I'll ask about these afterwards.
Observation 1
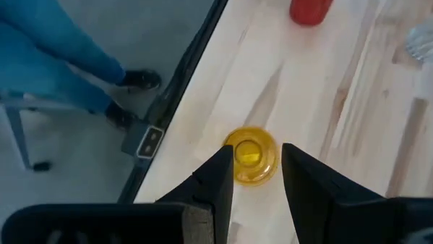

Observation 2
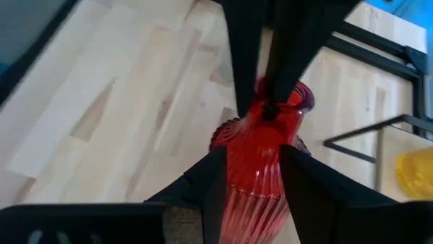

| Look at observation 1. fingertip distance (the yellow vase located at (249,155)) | 0.106 metres |
